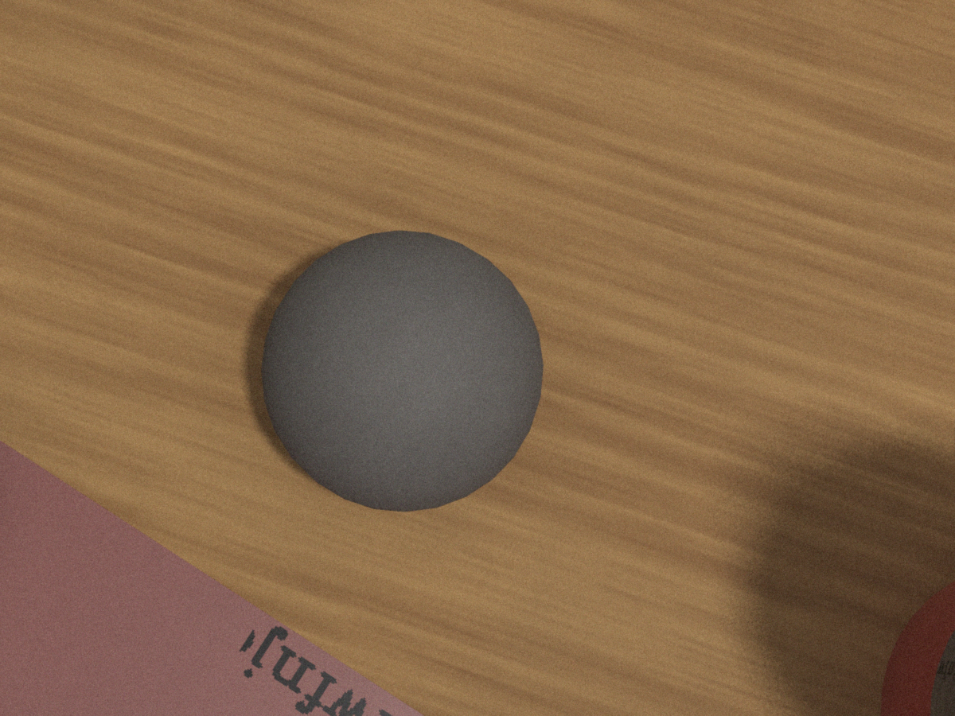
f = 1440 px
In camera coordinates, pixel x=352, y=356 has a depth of 310 millimeters.
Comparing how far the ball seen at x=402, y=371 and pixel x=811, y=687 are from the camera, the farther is pixel x=811, y=687.
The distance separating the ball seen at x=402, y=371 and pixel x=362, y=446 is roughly 20 millimeters.
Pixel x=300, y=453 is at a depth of 326 millimeters.
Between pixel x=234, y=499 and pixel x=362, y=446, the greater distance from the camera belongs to pixel x=234, y=499.
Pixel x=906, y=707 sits 340 millimeters from the camera.
